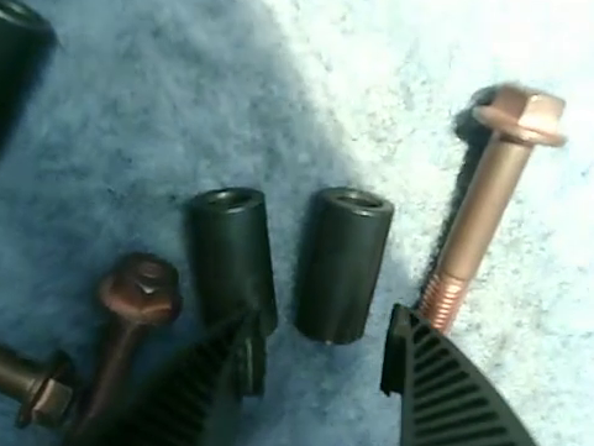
From where the picture was taken, the black sleeve at (342, 263) is about 0.12 meters away.
From where the picture was taken, the point at (263, 89) is about 0.13 meters away.
From where the picture was taken, the point at (415, 92) is about 0.13 meters away.
From where the picture was taken, the point at (461, 69) is about 0.12 meters away.
From where the picture was taken, the point at (322, 294) is about 0.13 meters away.
From where the picture was taken, the point at (487, 19) is about 0.12 meters away.
